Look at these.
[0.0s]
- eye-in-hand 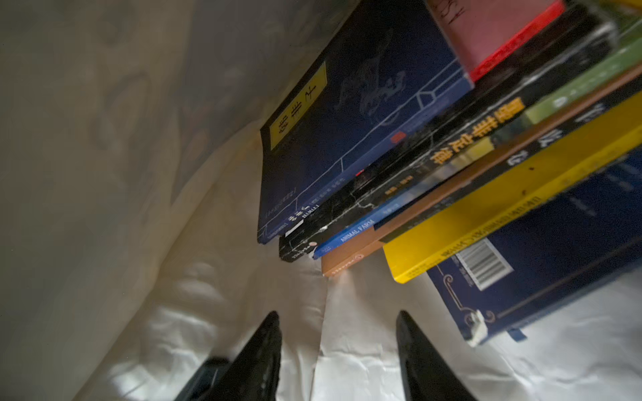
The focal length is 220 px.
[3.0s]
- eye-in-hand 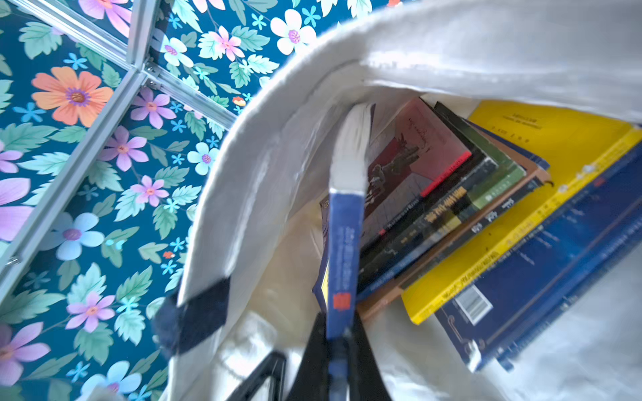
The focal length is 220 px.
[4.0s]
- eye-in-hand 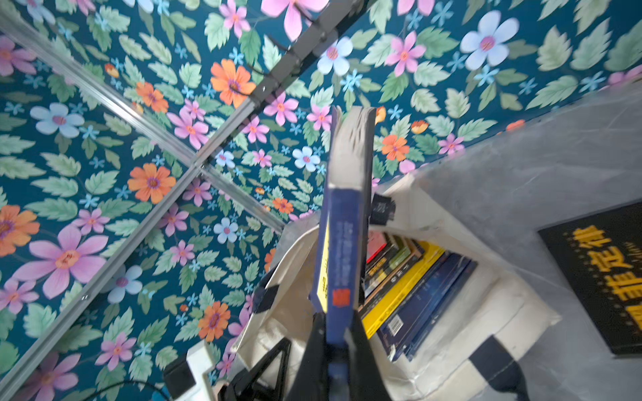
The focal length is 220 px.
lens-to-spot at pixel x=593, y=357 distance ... 24.5 cm
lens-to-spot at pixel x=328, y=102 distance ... 54.8 cm
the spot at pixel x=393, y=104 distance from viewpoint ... 51.6 cm
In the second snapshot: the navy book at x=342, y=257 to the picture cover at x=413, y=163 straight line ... 17.4 cm
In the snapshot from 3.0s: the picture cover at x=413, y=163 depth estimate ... 21.4 cm
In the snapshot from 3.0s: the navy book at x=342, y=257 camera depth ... 6.4 cm
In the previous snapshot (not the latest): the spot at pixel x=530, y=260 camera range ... 17.5 cm
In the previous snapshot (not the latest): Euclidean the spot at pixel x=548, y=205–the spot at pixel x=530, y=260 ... 4.3 cm
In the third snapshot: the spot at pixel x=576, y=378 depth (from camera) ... 24.5 cm
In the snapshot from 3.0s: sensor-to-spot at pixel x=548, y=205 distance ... 16.3 cm
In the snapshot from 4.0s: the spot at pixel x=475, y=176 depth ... 47.4 cm
